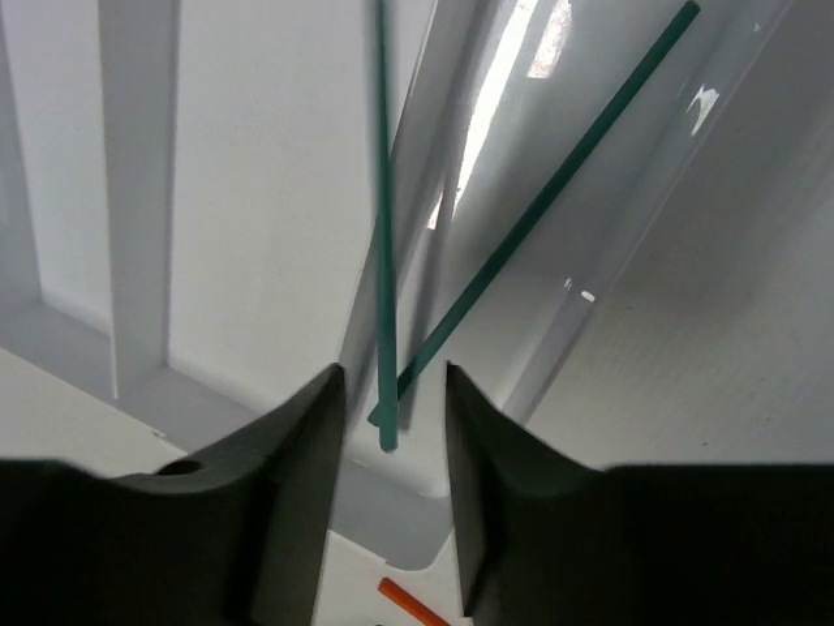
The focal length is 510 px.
Measured along the approach axis, the fingertips are short of the dark green stick at pixel 679,25 by six centimetres.
To reach the orange stick at pixel 388,587, the hand has to go left.
The side of the gripper that the dark green stick at pixel 679,25 is on is the right.
